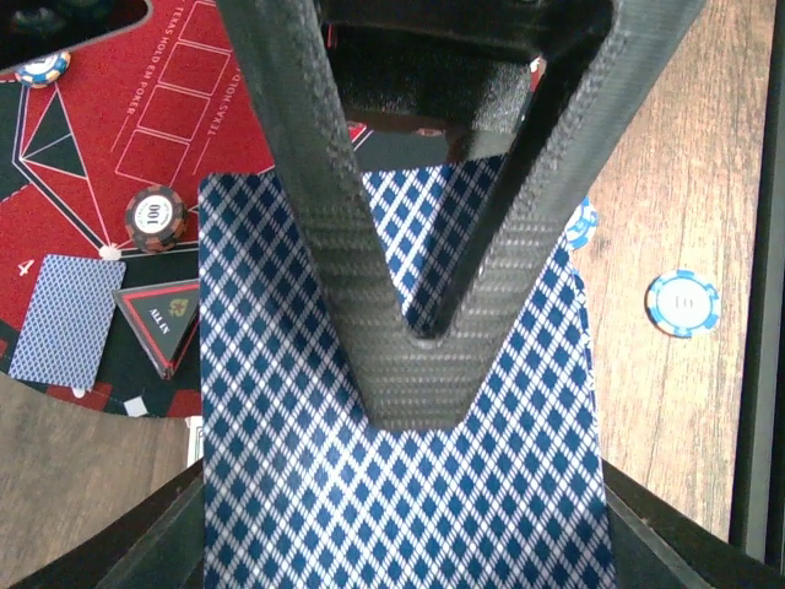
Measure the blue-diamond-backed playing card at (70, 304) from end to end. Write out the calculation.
Actual size ≈ 8.4 cm
Opposite edges: (49, 382), (84, 258)
Apparent size = √((84 − 49)² + (382 − 258)²) = 129 px
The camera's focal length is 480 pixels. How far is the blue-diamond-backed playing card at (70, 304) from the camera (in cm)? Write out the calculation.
Depth = focal length × actual size / apparent size = 480 × 8.4 / 129 = 31.3 cm
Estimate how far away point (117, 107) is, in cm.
34.8
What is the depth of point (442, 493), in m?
0.07
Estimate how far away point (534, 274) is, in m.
0.07
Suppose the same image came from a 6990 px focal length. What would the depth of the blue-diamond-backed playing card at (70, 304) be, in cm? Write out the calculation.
Depth = focal length × actual size / apparent size = 6990 × 8.4 / 129 = 455.2 cm
